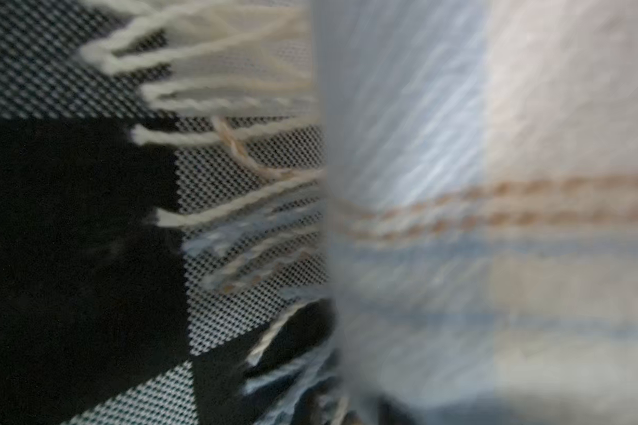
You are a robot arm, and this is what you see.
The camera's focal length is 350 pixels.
Prompt: depth of the cloth at column 587, row 68
a) 14.2 centimetres b) 8.4 centimetres c) 5.0 centimetres
Response: c

Prompt: For alignment with the cloth at column 587, row 68, is a rightward move of the end effector required?
a) Yes b) No
Response: a

Prompt: on the wrist cam picture how far up or down is the cloth at column 587, row 68 from where the fingers aim
a) 8.2 centimetres up b) 8.2 centimetres down
Response: a

